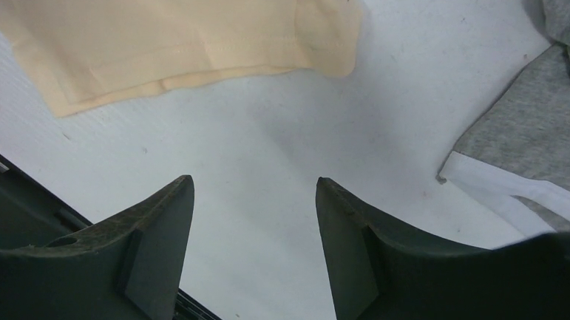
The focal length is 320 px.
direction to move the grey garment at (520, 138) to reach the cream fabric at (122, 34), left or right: left
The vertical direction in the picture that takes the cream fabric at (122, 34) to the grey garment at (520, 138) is down.
